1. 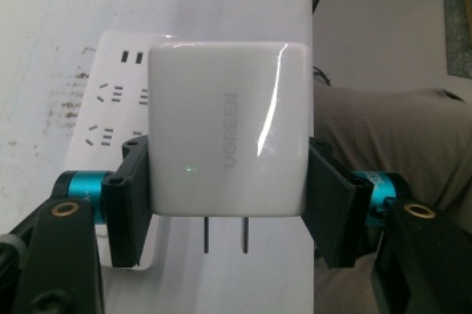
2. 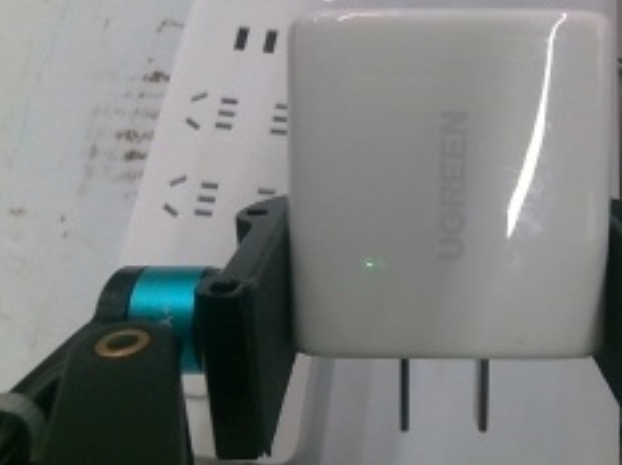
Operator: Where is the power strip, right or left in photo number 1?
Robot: left
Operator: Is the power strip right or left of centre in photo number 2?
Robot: left
